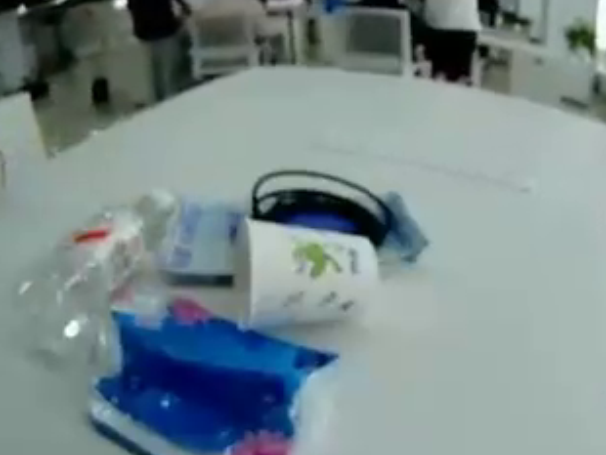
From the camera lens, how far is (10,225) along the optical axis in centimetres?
43.9

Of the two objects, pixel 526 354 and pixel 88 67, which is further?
pixel 88 67

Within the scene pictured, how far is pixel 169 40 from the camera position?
3.125 metres

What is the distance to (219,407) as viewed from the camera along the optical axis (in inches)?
7.91

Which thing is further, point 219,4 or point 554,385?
point 219,4

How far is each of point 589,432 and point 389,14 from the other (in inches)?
92.36

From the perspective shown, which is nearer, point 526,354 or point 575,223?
point 526,354

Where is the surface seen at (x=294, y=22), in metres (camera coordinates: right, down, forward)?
(-0.055, -1.794, 3.284)

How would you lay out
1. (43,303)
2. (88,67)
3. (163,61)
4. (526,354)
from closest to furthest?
1. (526,354)
2. (43,303)
3. (163,61)
4. (88,67)

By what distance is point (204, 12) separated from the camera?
2782 millimetres

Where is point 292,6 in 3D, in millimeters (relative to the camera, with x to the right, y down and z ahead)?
(-68, -1913, 3200)

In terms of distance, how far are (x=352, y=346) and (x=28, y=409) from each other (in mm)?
222

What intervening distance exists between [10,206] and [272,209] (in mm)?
408

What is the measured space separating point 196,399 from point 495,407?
0.174 m

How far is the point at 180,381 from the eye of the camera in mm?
207

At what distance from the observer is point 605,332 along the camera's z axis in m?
0.255

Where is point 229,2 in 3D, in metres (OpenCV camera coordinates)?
(-0.502, -1.692, 2.719)

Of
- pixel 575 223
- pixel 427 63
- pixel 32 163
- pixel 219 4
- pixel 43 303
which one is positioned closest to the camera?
pixel 43 303

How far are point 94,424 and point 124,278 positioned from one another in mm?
138

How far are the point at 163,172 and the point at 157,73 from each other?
10.630 feet

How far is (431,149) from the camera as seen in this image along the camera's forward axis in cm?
55.7

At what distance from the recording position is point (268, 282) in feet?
0.759

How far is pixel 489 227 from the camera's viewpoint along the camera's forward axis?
38.0 cm
